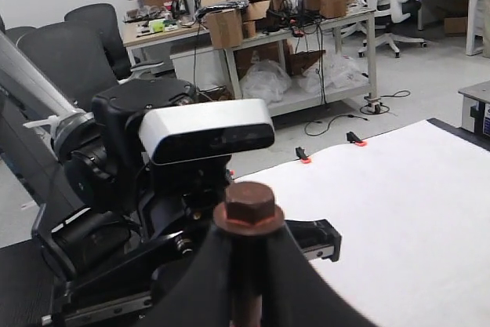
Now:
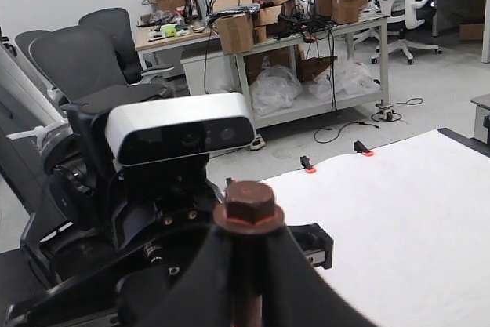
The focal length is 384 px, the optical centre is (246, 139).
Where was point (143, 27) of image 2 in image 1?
[130, 22]
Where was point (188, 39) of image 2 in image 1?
[177, 34]
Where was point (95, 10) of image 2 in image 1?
[81, 6]
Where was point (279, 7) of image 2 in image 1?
[267, 2]
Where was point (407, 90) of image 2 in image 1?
[394, 83]
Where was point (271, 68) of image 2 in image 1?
[260, 63]
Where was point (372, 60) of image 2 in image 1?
[359, 54]
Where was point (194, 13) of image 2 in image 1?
[182, 8]
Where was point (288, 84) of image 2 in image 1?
[277, 78]
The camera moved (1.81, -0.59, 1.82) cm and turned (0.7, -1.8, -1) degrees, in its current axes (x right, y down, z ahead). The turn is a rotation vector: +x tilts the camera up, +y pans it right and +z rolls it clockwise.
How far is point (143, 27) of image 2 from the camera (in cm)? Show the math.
In image 1: (130, 22)
Lens distortion: small
Without the rotation = (130, 22) rotated by (-0.7, 1.8, 1) degrees = (145, 26)
Disparity in x = 145 - 143 = 2 px, too small to triangulate
Depth ≈ 346.7 cm
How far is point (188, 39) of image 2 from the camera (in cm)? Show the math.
In image 1: (177, 34)
Lens distortion: small
Without the rotation = (177, 34) rotated by (-0.7, 1.8, 1) degrees = (191, 38)
Disparity in x = 191 - 188 = 3 px, too small to triangulate
Depth ≈ 258.2 cm
